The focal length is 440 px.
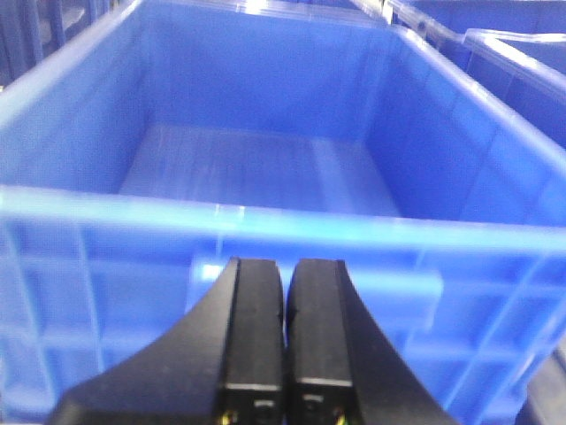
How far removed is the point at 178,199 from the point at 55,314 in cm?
26.3

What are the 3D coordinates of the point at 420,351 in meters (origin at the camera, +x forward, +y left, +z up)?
(0.223, -0.075, -0.081)

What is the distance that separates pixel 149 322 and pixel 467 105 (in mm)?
271

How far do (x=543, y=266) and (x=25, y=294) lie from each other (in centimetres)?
23.4

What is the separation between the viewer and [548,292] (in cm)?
21.1

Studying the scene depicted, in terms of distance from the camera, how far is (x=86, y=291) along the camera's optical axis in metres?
0.201

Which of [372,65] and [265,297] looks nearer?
[265,297]

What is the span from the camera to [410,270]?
19.1 centimetres

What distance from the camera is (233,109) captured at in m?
0.552

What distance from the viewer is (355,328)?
8.5 centimetres

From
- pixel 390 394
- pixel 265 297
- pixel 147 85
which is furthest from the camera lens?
pixel 147 85

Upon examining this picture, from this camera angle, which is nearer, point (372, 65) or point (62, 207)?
point (62, 207)

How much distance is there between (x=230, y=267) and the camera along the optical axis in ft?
0.349

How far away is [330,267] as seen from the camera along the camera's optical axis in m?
0.104

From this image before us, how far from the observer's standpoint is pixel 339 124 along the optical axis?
1.793 feet

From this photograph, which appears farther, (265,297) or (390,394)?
(265,297)

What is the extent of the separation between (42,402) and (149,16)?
398 millimetres

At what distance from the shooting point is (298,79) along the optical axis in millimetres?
534

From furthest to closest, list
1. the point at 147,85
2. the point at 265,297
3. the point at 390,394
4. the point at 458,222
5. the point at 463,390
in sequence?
the point at 147,85 > the point at 458,222 > the point at 463,390 > the point at 265,297 > the point at 390,394

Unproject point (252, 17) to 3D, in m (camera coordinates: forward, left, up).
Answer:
(0.528, 0.024, 0.211)

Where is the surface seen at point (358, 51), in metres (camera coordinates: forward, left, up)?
(0.541, -0.106, 0.174)

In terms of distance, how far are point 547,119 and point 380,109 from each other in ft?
0.575

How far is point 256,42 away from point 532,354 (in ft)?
1.422
